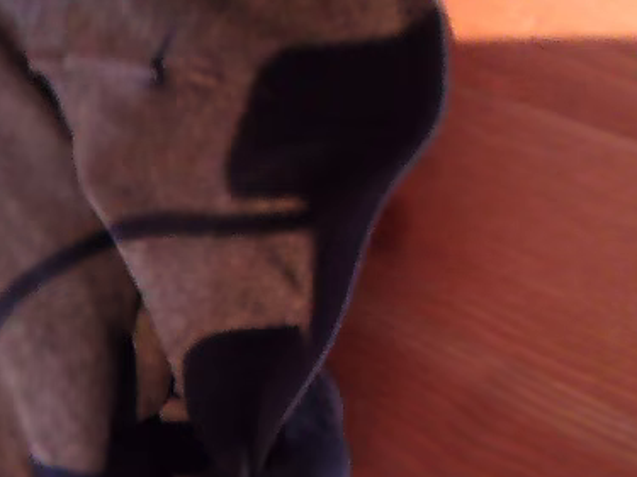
| the spot at pixel (591, 348) distance to camera | 15.1 centimeters |
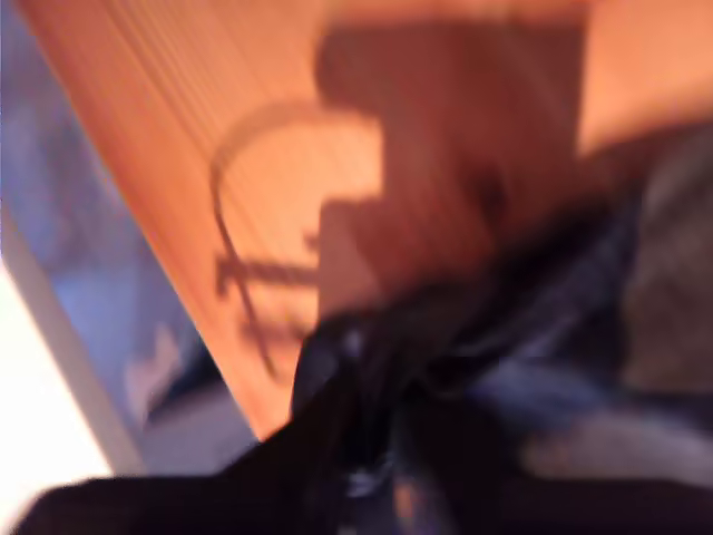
| the spot at pixel (352, 436) distance to camera | 11.0 centimeters |
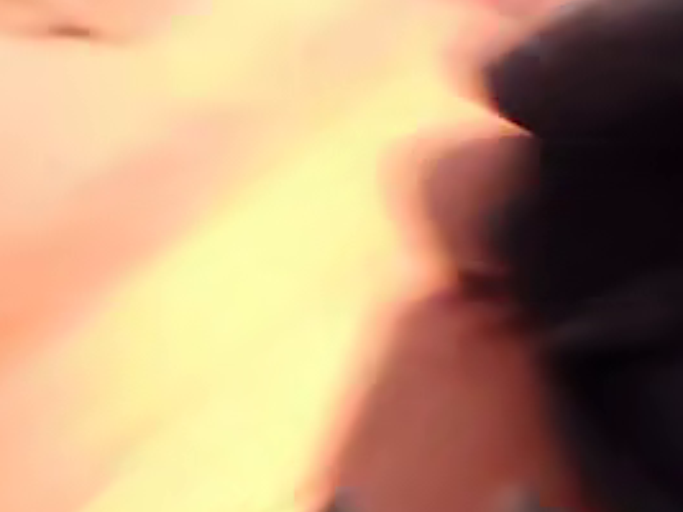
| the spot at pixel (8, 490) distance to camera | 35.0 centimeters |
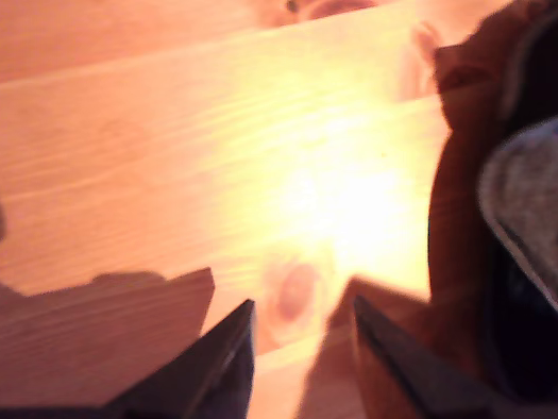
| the spot at pixel (370, 81) distance to camera | 23.1 centimeters |
